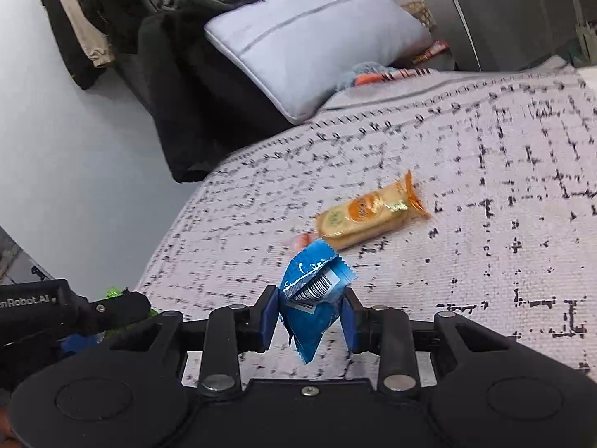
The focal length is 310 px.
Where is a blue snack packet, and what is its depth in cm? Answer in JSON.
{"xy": [313, 283], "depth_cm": 13.2}
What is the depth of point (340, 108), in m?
0.412
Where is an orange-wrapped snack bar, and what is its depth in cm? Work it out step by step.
Pixel: (378, 212)
Opposite edges: (321, 237), (415, 195)
Size in pixels = √((415 - 321)² + (237 - 195)²) = 103 px
True size ≈ 8.6 cm
Distance from the camera = focal length × true size / size in pixels = 310 × 8.6 / 103 = 25.9 cm
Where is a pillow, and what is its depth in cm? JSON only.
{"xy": [295, 40], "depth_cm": 45.6}
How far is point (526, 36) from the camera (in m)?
0.515
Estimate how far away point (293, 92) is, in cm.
44.7
